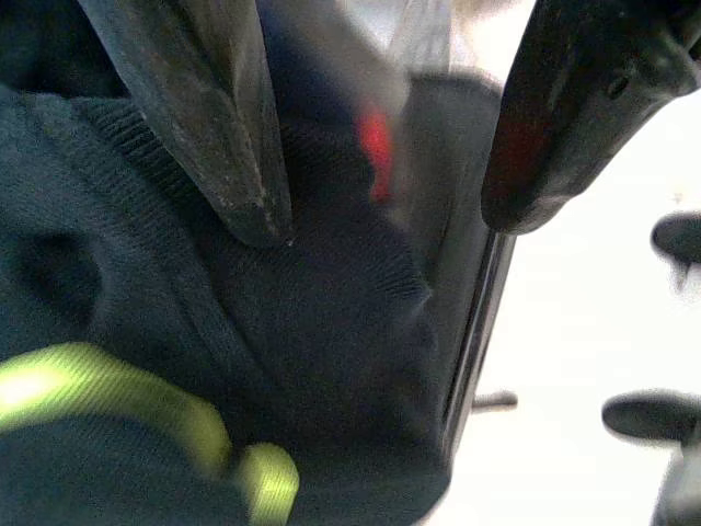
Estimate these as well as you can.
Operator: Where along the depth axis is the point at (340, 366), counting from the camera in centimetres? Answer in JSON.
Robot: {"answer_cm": 11.9}
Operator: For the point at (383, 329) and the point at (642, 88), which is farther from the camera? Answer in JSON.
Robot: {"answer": "point at (383, 329)"}
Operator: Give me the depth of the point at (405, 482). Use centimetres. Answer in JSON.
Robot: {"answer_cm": 12.6}
